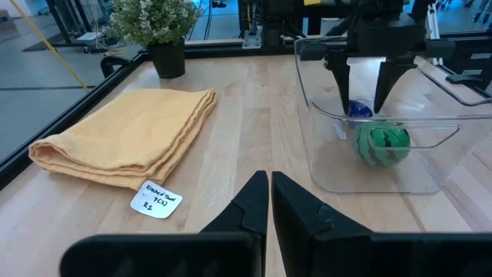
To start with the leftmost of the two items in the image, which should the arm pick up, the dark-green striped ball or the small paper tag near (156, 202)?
the small paper tag

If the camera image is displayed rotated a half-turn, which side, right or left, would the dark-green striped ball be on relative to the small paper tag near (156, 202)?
left

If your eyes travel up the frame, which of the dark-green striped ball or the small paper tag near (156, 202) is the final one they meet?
the dark-green striped ball

